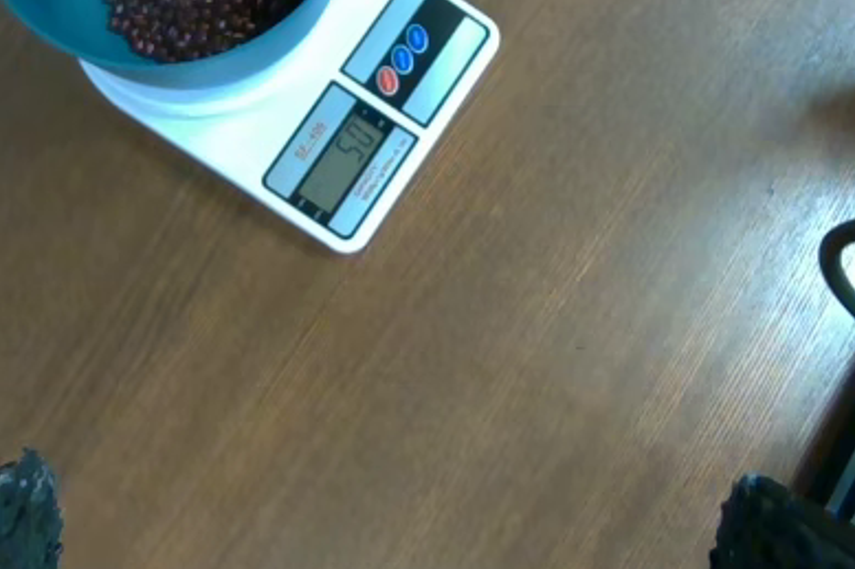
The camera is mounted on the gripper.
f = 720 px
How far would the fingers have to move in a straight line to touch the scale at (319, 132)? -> The scale at (319, 132) is 11.9in away.
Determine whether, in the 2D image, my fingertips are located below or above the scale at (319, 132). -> In the 2D image, the fingertips are below the scale at (319, 132).
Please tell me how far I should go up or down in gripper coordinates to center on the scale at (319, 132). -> Shift 1.4in down.
